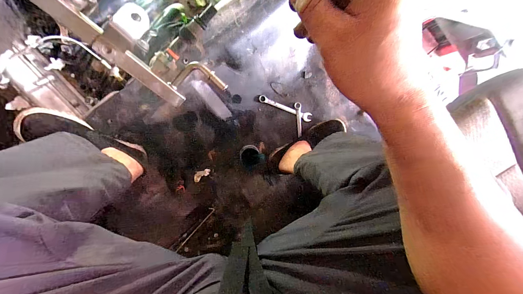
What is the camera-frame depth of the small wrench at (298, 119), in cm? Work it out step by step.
Edges: (297, 102), (298, 136)
Actual span parallel to the image plane ≈ 10.8 cm
Span in the image = √((298 − 297)² + (136 − 102)²) = 34 px
Focal length ≈ 230 px
Distance from the camera = focal length × actual span / span in the image = 230 × 10.8 / 34 = 73.1 cm
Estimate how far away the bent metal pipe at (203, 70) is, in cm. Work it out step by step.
Edges: (171, 82), (227, 86)
Actual span parallel to the image plane ≈ 5.8 cm
Span in the image = √((227 − 171)² + (86 − 82)²) = 56 px
Distance from the camera = focal length × actual span / span in the image = 230 × 5.8 / 56 = 23.8 cm
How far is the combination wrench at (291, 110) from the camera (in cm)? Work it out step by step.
Edges: (258, 95), (311, 118)
Actual span parallel to the image plane ≈ 17.7 cm
Span in the image = √((311 − 258)² + (118 − 95)²) = 58 px
Distance from the camera = focal length × actual span / span in the image = 230 × 17.7 / 58 = 70.2 cm
